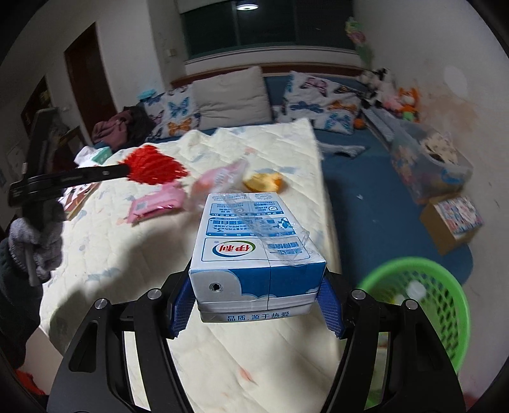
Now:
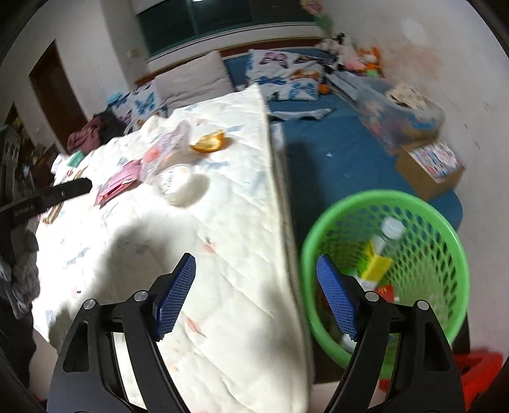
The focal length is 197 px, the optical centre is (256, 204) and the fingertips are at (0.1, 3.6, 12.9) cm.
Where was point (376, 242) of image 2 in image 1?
[399, 299]
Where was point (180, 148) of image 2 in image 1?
[234, 185]
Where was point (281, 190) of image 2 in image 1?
[335, 253]
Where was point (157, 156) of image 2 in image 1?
[209, 190]
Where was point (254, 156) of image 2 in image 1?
[310, 210]
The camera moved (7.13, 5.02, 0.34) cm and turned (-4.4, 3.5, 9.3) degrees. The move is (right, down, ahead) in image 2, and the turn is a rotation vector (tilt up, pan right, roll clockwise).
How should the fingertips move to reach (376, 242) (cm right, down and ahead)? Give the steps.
In image 1: (399, 299)
Lens distortion: too large to triangulate
Estimated depth ≈ 28.5 cm
Right of the camera ≈ 20.4 cm
Down from the camera ≈ 6.4 cm
From the fingertips = (right, down, depth) - fingertips = (20.4, 6.4, 28.5) - (0.1, 3.6, 12.9) = (20.3, 2.8, 15.6) cm
Is that point where the fingertips would close? no
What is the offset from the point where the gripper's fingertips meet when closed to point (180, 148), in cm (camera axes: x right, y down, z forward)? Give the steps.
In image 1: (234, 185)
Lens distortion: too large to triangulate
Estimated depth ≈ 31.8 cm
Right of the camera ≈ -13.4 cm
Down from the camera ≈ -10.0 cm
From the fingertips = (right, down, depth) - fingertips = (-13.4, -10.0, 31.8) - (0.1, 3.6, 12.9) = (-13.5, -13.6, 18.9) cm
Is that point where the fingertips would close? no
